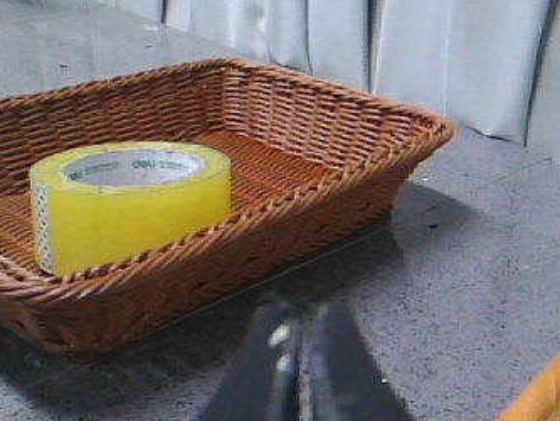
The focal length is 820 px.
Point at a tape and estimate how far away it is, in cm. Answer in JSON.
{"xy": [113, 199], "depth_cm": 41.5}
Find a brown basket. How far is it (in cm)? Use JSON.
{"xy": [322, 152], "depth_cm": 63.5}
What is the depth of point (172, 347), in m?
0.420
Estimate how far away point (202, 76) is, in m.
0.684
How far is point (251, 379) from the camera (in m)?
0.090
